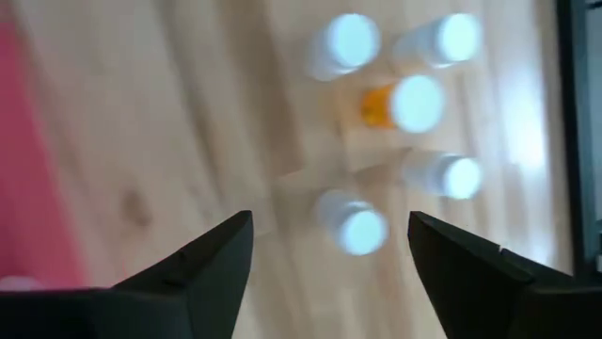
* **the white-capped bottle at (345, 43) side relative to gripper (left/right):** right
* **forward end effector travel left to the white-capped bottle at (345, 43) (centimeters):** 13.1
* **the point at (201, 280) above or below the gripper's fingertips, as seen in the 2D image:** below
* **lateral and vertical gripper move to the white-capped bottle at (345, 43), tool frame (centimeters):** 1.7 right, 6.4 up
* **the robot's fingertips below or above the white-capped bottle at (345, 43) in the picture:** below
